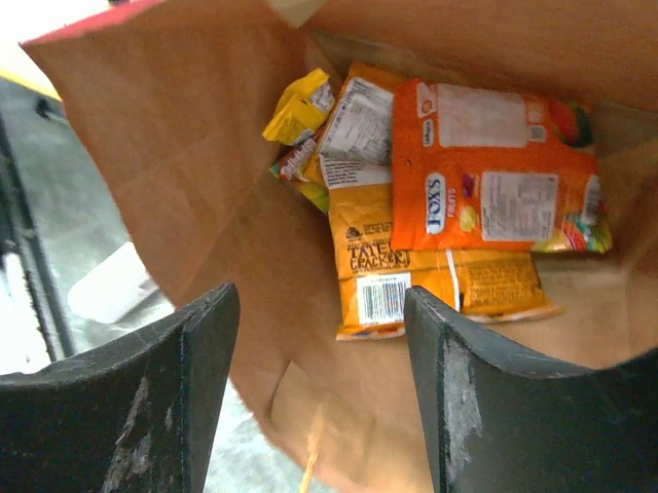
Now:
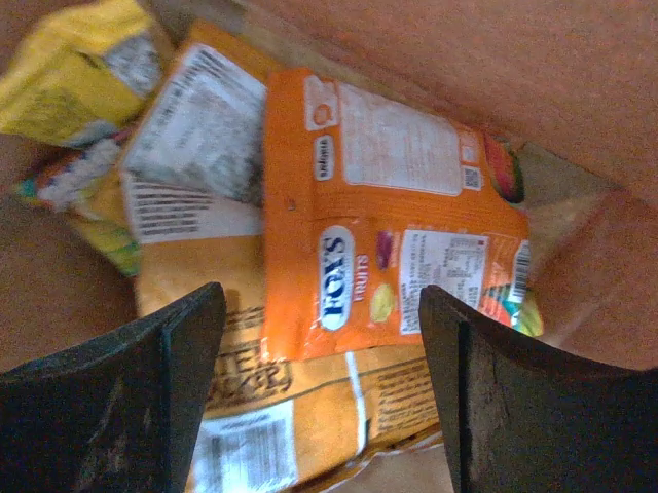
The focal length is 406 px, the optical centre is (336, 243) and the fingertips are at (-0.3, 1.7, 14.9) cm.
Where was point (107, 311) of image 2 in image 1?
[313, 230]
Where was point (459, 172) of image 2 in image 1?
[525, 130]
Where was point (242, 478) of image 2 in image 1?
[381, 308]
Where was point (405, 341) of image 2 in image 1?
[488, 245]
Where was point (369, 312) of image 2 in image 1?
[459, 224]
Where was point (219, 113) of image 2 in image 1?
[367, 115]
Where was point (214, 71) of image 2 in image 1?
[362, 91]
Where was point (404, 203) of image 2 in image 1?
[482, 156]
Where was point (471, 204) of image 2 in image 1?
[537, 152]
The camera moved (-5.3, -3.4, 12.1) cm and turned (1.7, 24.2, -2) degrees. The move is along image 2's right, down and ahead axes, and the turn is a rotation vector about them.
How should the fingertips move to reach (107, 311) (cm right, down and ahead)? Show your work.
In image 1: (313, 230)
Lens distortion: small
With the camera's turn undone = (313, 230) rotated by (-1.7, -24.2, 2) degrees = (126, 237)
Shift in y = 237 - 311 = -74 px
Pixels from centre = 237 - 243 = -6 px
Depth = (focal length × move down - pixels from centre × move ahead) / shift = (406 × (-3.4) - (-6) × 12.1) / (-74) = (-1380.4 - (-72.6)) / (-74) = -1307.8 / (-74) = 17.7 cm
Right of the camera = (x - centre x) × depth / focal length = (107 - 336) × 17.7 / 406 = -10.0 cm
Down from the camera = (y - centre y) × depth / focal length = (311 - 243) × 17.7 / 406 = 3.0 cm
Offset = (right, down, depth) - fingertips = (-10.0, 3.0, 17.7) - (-0.3, 1.7, 14.9) = (-9.7, 1.3, 2.8) cm
If I closed now, would that point be between the fingertips? no
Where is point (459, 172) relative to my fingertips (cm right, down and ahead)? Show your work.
In image 1: (525, 130)
Lens distortion: small
With the camera's turn undone = (525, 130) rotated by (-1.7, -24.2, 2) degrees = (344, 156)
Shift in x = 344 - 459 = -115 px
Pixels from centre = 344 - 336 = 8 px
Depth = (focal length × move right - pixels from centre × move ahead) / shift = (406 × (-5.3) - 8 × 12.1) / (-115) = (-2151.8 - 96.8) / (-115) = -2248.6 / (-115) = 19.6 cm
Right of the camera = (x - centre x) × depth / focal length = (459 - 336) × 19.6 / 406 = 5.9 cm
Down from the camera = (y - centre y) × depth / focal length = (172 - 243) × 19.6 / 406 = -3.4 cm
Offset = (right, down, depth) - fingertips = (5.9, -3.4, 19.6) - (-0.3, 1.7, 14.9) = (6.2, -5.1, 4.7) cm
If I closed now, would that point be between the fingertips? no
